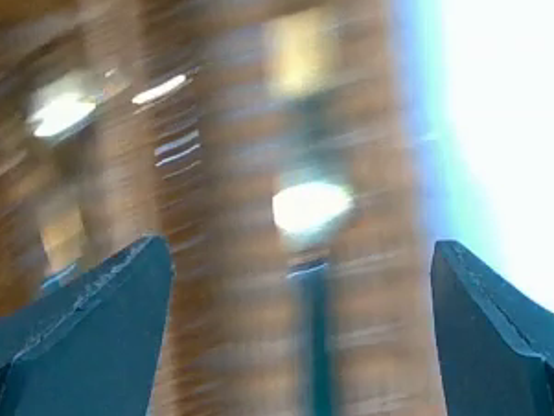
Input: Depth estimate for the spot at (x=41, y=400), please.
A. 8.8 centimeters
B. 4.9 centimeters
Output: A.
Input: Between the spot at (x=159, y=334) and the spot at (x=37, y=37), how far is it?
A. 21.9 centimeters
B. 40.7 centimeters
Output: A.
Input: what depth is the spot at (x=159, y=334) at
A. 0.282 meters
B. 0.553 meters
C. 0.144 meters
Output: C.
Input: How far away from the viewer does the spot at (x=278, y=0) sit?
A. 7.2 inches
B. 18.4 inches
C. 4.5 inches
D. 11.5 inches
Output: D.
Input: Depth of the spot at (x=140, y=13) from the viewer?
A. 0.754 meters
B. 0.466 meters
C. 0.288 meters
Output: C.
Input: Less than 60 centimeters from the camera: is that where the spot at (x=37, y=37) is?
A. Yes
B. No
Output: A.
